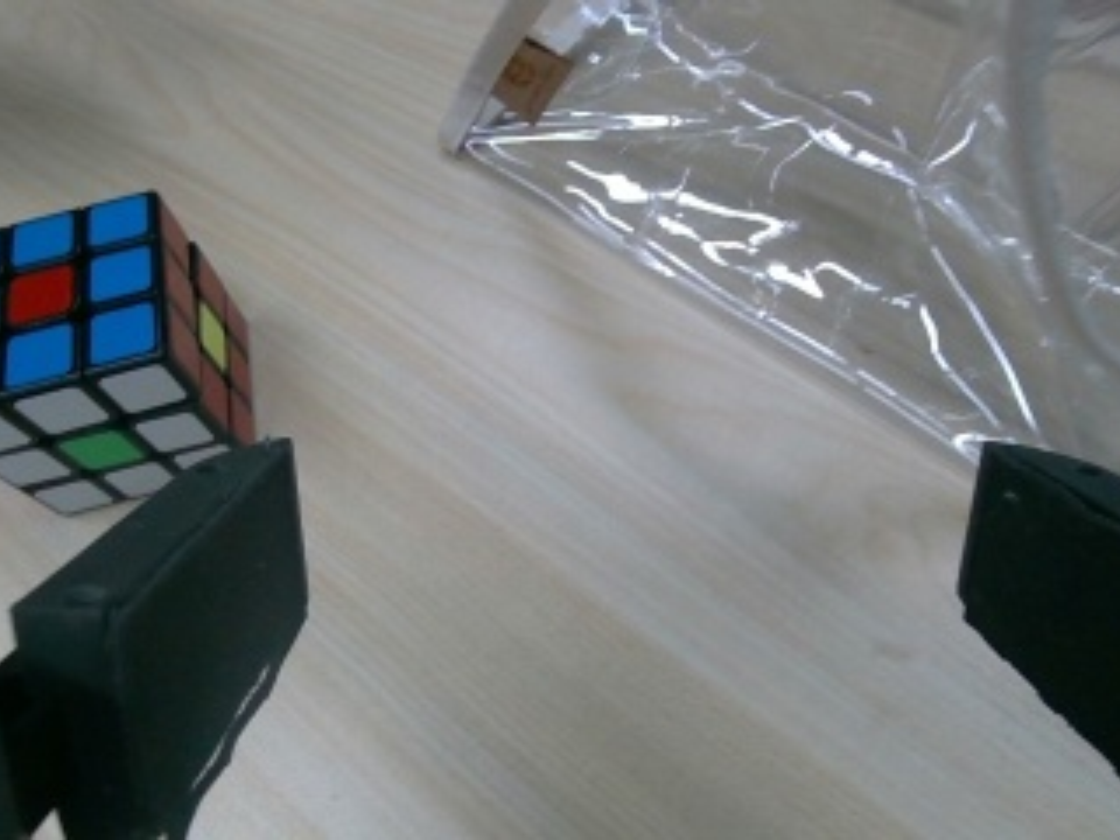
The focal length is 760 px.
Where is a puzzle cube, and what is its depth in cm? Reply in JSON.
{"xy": [82, 383], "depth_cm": 16.8}
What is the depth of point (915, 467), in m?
0.211
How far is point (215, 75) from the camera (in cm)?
30.6
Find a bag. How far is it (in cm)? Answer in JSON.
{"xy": [974, 187], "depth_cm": 26.0}
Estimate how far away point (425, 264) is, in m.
0.253
